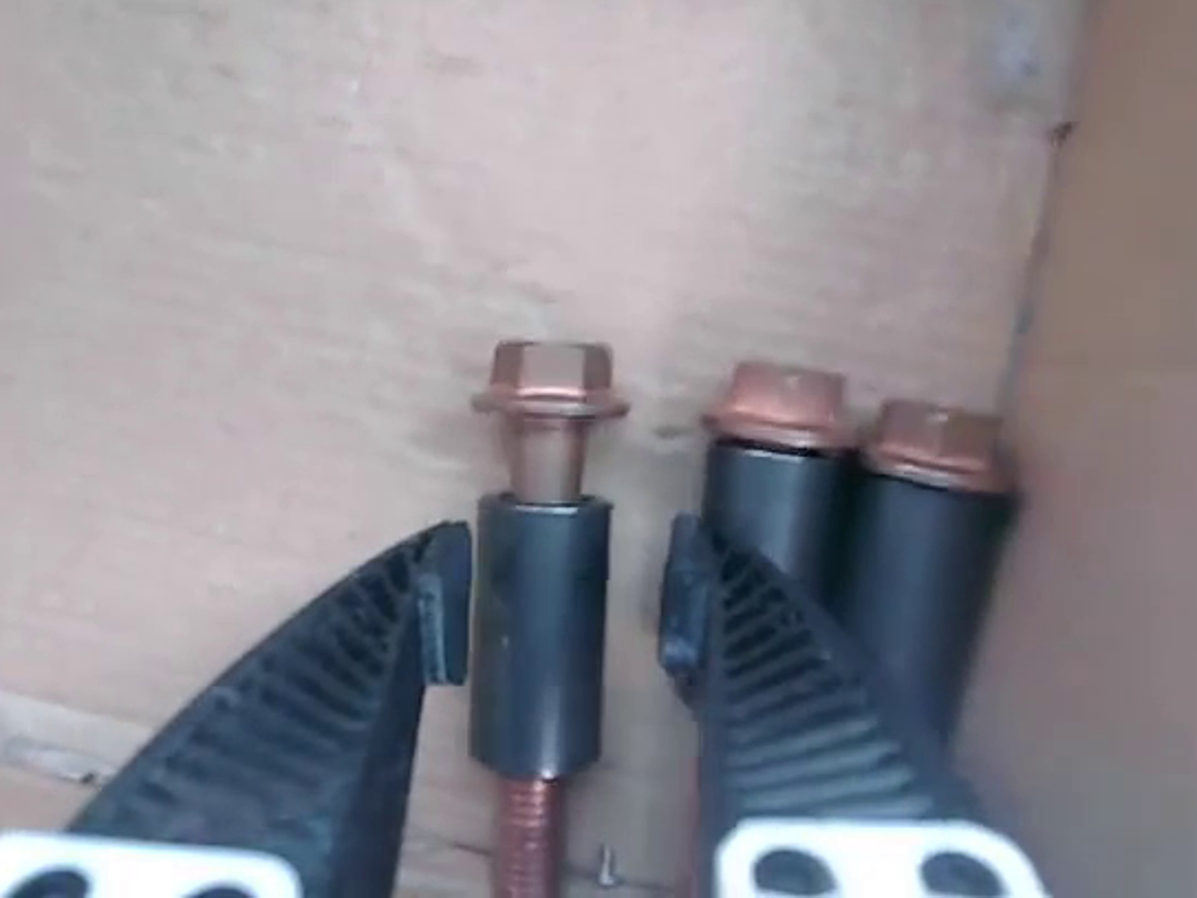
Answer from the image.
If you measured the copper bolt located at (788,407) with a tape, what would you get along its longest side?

1.7 centimeters.

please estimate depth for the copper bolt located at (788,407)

13.3 centimeters.

